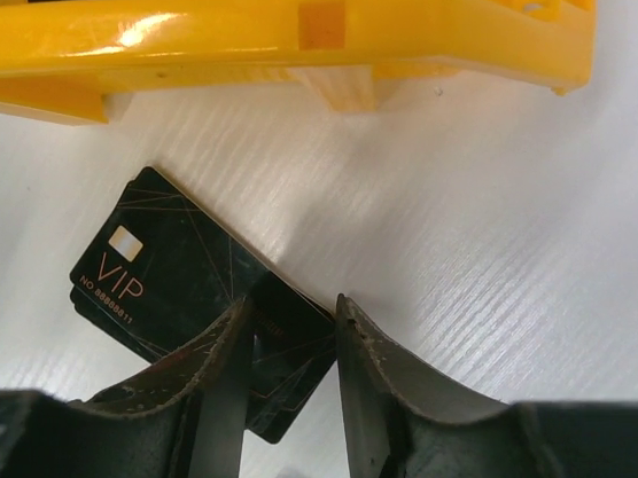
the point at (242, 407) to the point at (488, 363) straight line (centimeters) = 8.2
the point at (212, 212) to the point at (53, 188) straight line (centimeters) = 6.1
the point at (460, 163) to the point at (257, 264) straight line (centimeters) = 7.3
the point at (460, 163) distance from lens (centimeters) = 14.0
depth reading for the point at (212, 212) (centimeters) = 15.3
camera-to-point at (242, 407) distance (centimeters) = 11.4
